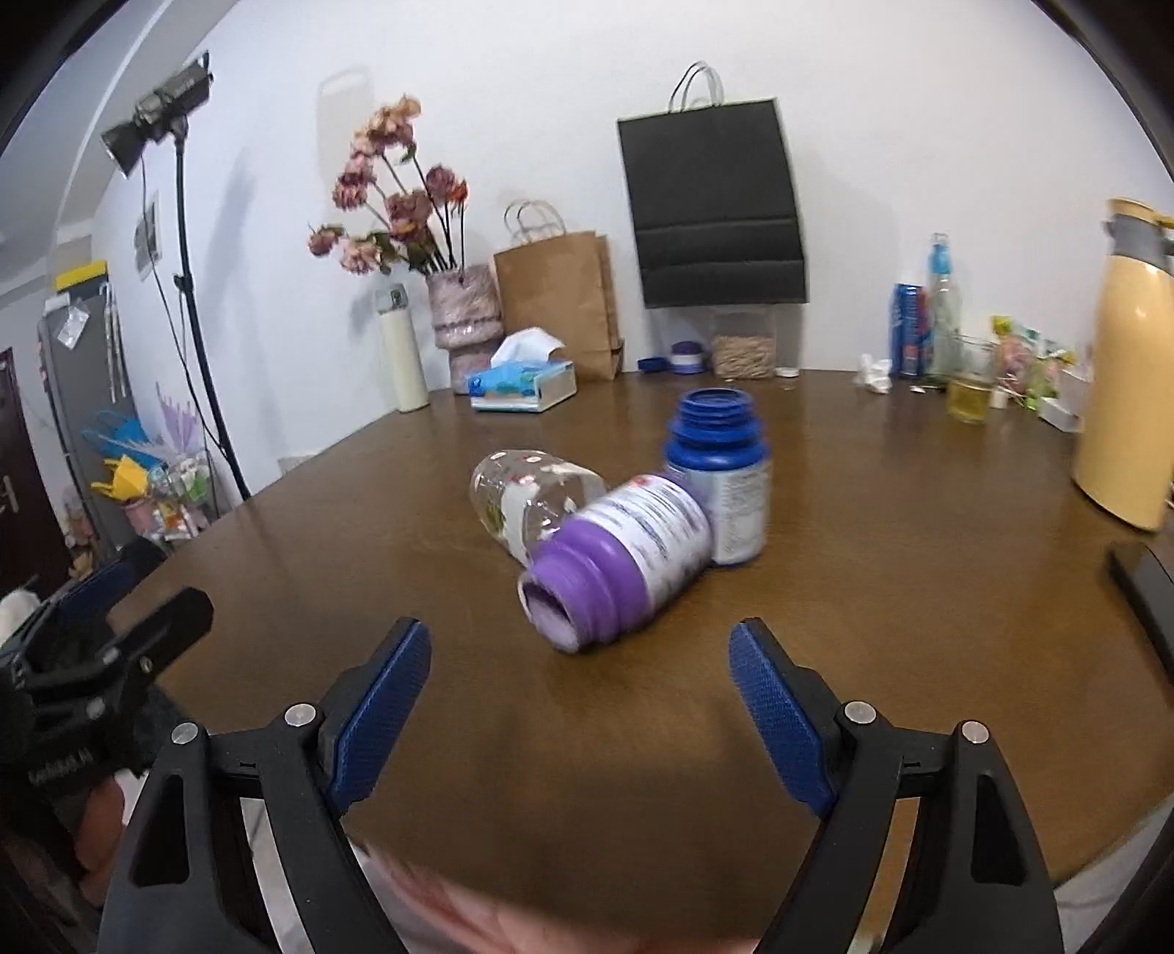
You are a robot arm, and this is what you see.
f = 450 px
If the wrist camera were rolled a half turn about its viewing axis before the shot, which side of the blue jar would the flower vase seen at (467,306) appear on, left or right? -> Right.
Suppose someone insists the blue jar is not farther from the camera than the flower vase. Are they right or wrong? -> Right.
Treated as a south-up map, would the flower vase lie to the north of the blue jar? -> No.
If something is placed just right of the blue jar in the picture, is it on the side of the blue jar that faces the flower vase? -> No.
